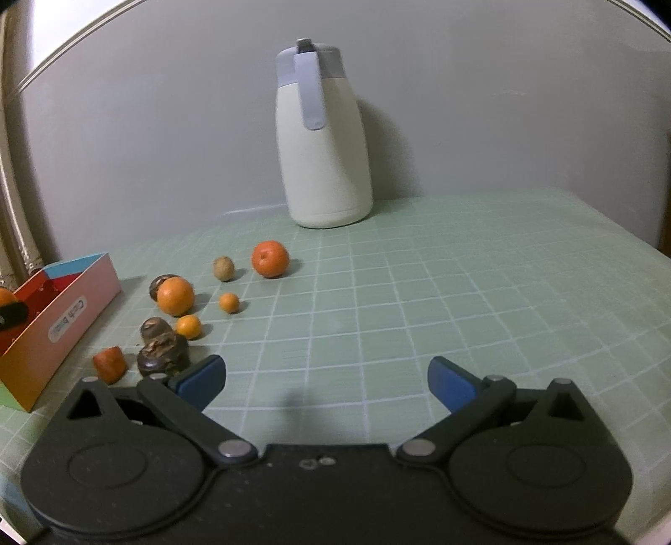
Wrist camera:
distance from point x=94, y=133 to point x=204, y=103 in mm?
Answer: ~280 millimeters.
Say how far point x=339, y=251 is from point x=439, y=322. [mm]
Answer: ~165 millimeters.
Find the depth of point x=439, y=322. [mm]
Answer: ~221 millimeters.
How far from the camera would you say point x=204, y=103 is in mm?
Answer: ~449 millimeters.
Where along the depth axis is point x=402, y=268, counting from the camera in mm?
Answer: ~300 millimeters.
the depth at point x=102, y=169 in mm?
Answer: ~506 millimeters.
I'm trying to figure out if point x=339, y=251 or point x=198, y=111 is closer to the camera. Which?
Answer: Point x=339, y=251.
So is point x=94, y=133 further from the camera than 300 millimeters, would you say?
Answer: Yes.
